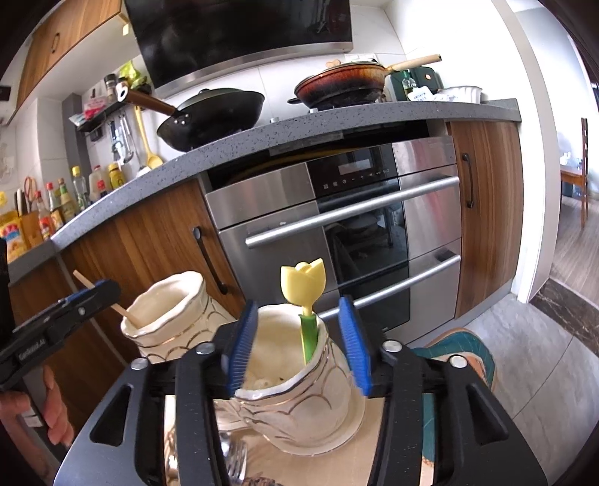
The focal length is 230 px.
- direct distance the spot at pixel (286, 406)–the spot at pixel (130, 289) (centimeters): 49.6
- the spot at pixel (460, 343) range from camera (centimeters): 19.6
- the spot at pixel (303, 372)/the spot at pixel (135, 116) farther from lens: spot at pixel (135, 116)
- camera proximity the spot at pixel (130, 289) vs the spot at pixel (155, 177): spot at pixel (155, 177)
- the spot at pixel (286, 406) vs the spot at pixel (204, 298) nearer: spot at pixel (286, 406)
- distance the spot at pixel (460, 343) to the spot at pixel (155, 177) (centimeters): 51.5
